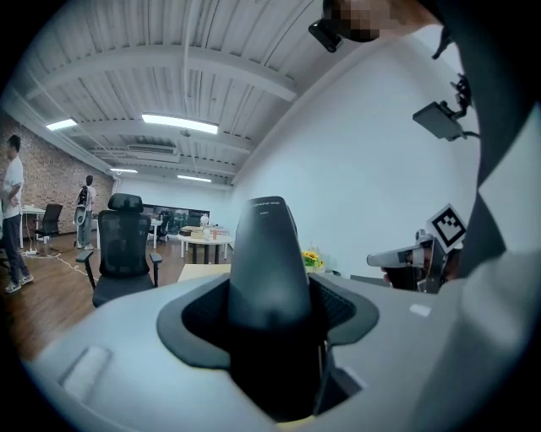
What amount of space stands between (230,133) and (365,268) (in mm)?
3288

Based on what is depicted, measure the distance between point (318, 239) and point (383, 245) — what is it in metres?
0.524

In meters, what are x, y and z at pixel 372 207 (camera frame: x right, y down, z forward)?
(0.621, -0.043, 0.668)

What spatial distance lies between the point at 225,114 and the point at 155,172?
382.1 centimetres

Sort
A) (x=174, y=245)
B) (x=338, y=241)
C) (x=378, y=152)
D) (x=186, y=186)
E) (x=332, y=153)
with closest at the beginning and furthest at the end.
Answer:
(x=378, y=152)
(x=338, y=241)
(x=332, y=153)
(x=174, y=245)
(x=186, y=186)

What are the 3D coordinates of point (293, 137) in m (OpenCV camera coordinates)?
(0.292, -1.011, 1.530)

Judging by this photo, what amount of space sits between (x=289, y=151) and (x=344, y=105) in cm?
87.2

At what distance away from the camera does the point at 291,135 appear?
159.0cm

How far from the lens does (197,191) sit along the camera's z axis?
459.5cm

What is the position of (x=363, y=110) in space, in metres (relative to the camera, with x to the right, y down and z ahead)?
(0.696, -0.789, 0.685)

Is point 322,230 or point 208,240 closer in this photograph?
point 322,230

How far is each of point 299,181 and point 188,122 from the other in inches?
69.51

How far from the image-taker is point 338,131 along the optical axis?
910 millimetres

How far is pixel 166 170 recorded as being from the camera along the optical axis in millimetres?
3870

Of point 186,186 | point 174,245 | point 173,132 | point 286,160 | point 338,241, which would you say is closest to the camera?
point 338,241

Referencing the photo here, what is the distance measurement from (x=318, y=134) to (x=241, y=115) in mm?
1746

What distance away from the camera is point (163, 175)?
381.2 cm

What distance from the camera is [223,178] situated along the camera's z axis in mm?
5079

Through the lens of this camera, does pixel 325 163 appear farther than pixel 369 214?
Yes

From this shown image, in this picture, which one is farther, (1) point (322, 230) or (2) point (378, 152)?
(1) point (322, 230)

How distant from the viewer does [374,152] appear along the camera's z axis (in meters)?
0.649

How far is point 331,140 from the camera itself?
3.222 feet

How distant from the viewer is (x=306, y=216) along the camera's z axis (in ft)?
3.981
